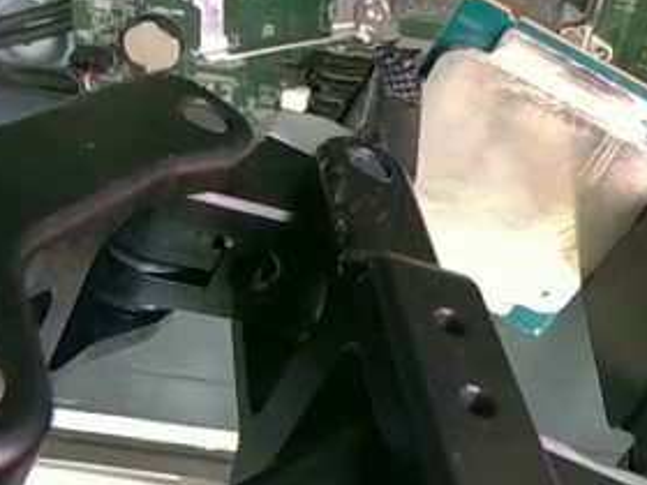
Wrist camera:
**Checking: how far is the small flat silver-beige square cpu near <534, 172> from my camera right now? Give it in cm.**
14.2 centimetres, roughly.

